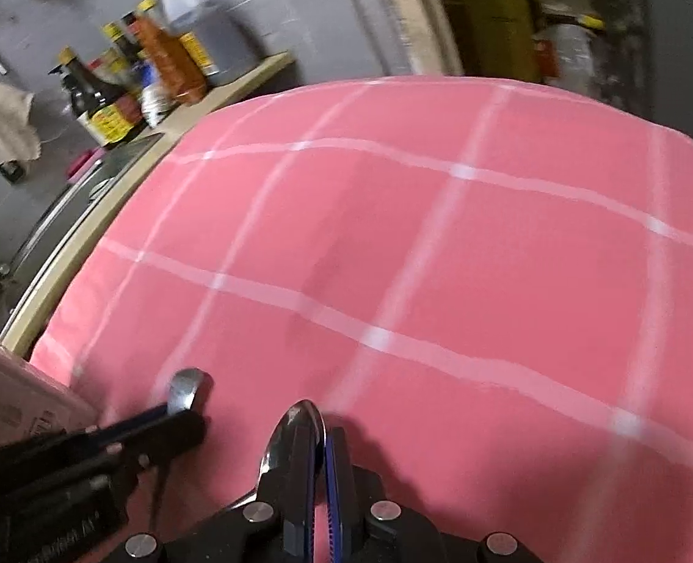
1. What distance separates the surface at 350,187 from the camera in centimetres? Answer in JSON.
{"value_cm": 20.3}
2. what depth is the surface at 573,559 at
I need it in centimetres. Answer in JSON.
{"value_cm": 7.5}
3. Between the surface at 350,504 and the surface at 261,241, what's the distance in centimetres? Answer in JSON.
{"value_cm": 15.8}
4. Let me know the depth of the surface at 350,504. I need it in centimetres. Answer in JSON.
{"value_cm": 7.4}
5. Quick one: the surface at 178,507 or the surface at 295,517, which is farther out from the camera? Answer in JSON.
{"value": "surface at 178,507"}
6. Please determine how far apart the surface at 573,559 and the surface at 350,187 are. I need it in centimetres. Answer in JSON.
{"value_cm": 19.7}
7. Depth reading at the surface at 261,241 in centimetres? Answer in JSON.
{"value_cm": 20.6}
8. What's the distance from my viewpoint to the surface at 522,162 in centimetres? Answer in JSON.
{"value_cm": 18.0}
